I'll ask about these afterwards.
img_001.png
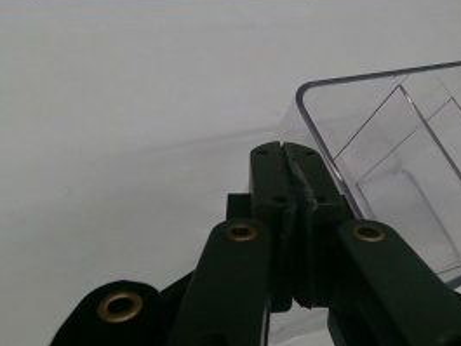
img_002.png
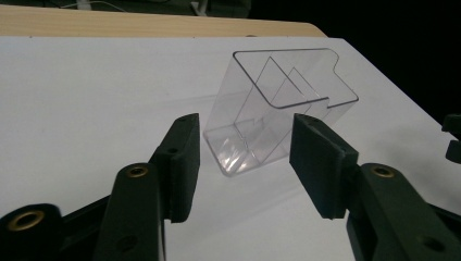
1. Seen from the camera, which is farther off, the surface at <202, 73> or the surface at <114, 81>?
the surface at <202, 73>
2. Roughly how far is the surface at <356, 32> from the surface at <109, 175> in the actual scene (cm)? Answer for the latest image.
106.4 cm
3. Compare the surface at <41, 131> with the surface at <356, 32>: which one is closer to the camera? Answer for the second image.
the surface at <41, 131>
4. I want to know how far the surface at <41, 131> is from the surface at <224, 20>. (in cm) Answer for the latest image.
37.6 cm
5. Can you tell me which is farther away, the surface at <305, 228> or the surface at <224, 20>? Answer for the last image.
the surface at <224, 20>
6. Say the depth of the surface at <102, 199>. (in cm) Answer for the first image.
18.0 cm
